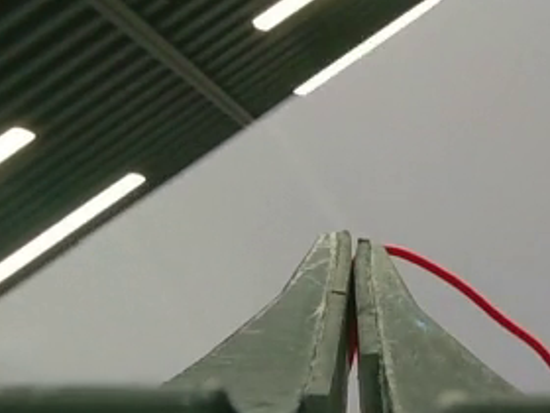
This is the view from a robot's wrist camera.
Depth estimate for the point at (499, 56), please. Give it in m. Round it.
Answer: 0.78
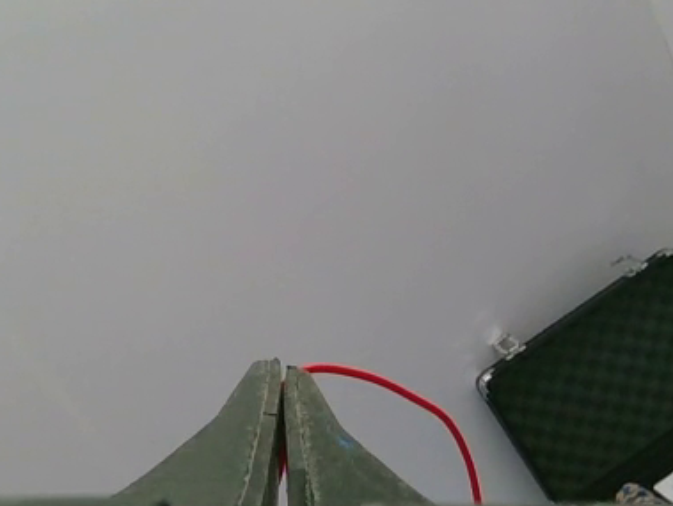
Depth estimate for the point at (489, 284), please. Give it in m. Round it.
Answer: 0.84
